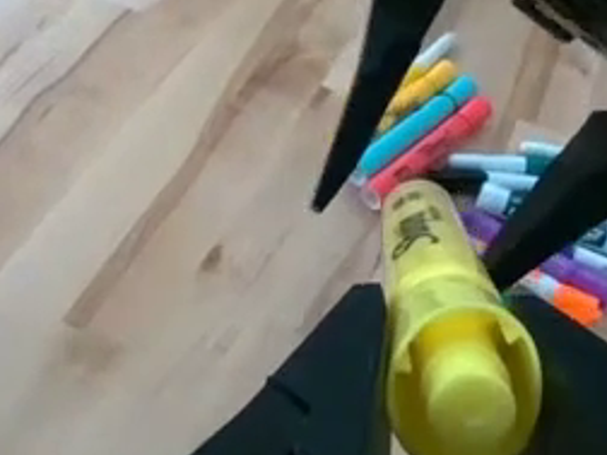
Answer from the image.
> Distance of the surface at column 179, row 75 from the lens? (in m) Reply in plain English.
Looking through the camera, the surface at column 179, row 75 is about 0.512 metres away.
> Looking at this photo, would you say the surface at column 425, row 412 is nearer to the camera than the surface at column 59, row 97? (Y/N)
Y
> Q: distance between the surface at column 39, row 131 and the surface at column 263, row 314? (in m) Reply in plain English.
Between the surface at column 39, row 131 and the surface at column 263, row 314, the distance is 0.178 metres.
> Tell me the distance between the camera and the surface at column 514, row 379. (in m) Reply in plain English.
The surface at column 514, row 379 sits 0.088 metres from the camera.
> How far away from the viewer does the surface at column 39, row 131 sit? (in m) Reply in plain English.
The surface at column 39, row 131 appears at a camera distance of 0.475 metres.
> Depth of the surface at column 263, row 314 from the viewer? (in m) Reply in plain English.
Seen from the camera, the surface at column 263, row 314 lies at a depth of 0.418 metres.
